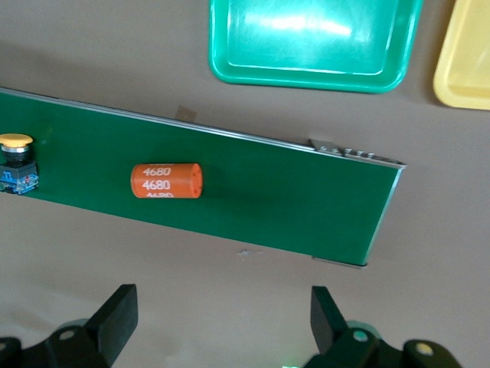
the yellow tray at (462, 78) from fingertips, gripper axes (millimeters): right by 294, up by 172 and forward by 238
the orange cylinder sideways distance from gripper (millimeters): left by 92
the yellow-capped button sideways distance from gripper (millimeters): left by 294
